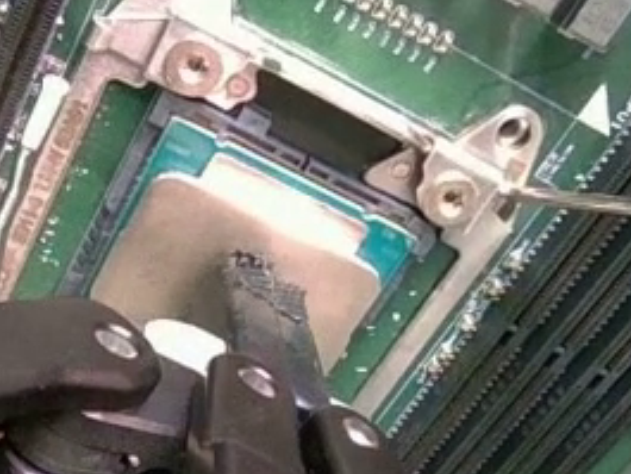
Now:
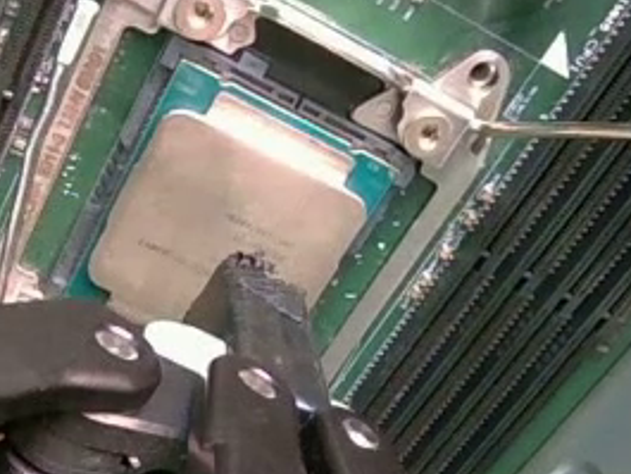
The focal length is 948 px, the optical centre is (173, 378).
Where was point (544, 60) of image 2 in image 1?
[581, 116]
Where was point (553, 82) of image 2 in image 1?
[592, 139]
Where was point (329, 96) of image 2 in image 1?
[339, 156]
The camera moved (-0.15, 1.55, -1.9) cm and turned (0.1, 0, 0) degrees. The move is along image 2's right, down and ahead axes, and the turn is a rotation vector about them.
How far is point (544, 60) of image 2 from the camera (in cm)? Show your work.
Same point in image 1: (581, 116)
Lens distortion: small
With the camera's turn undone = (581, 116) rotated by (-0.1, 0, 0) degrees = (581, 118)
Parallax in y = 118 − 60 = 58 px
Pixels from centre = 118 − 378 = -260 px
Depth = (focal length × move down − pixels from centre × move ahead) ÷ parallax = (948 × 1.55 − (-260) × (-1.9)) ÷ 58 = (1469.4 − 494) ÷ 58 = 975.4 ÷ 58 = 16.8 cm
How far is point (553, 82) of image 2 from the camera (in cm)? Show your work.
Same point in image 1: (592, 139)
Lens distortion: small
With the camera's turn undone = (592, 139) rotated by (-0.1, 0, 0) degrees = (592, 141)
Parallax in y = 141 − 82 = 59 px
Pixels from centre = 141 − 378 = -237 px
Depth = (focal length × move down − pixels from centre × move ahead) ÷ parallax = (948 × 1.55 − (-237) × (-1.9)) ÷ 59 = (1469.4 − 450.3) ÷ 59 = 1019.1 ÷ 59 = 17.3 cm
